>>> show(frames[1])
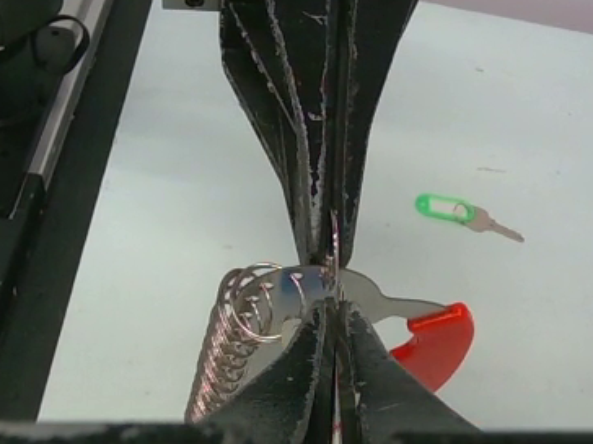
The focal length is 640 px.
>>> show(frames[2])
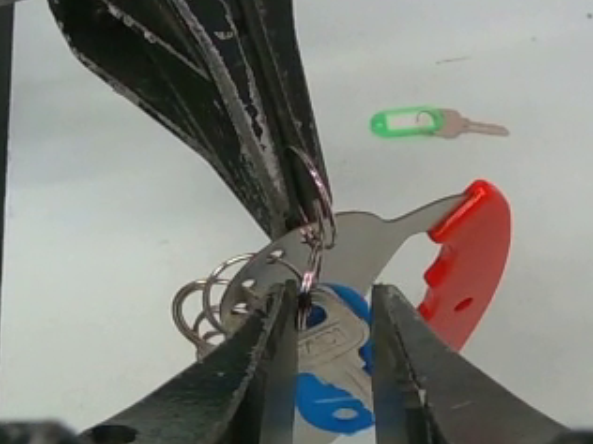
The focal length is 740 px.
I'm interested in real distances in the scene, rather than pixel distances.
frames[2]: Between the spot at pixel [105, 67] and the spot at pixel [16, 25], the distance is 43.4 centimetres.
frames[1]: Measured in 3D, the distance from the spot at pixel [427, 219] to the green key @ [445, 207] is 2.2 centimetres.
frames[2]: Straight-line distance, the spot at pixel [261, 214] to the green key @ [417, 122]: 34.6 centimetres.
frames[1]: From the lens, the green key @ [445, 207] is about 51.4 centimetres away.
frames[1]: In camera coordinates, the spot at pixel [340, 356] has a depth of 10.9 centimetres.
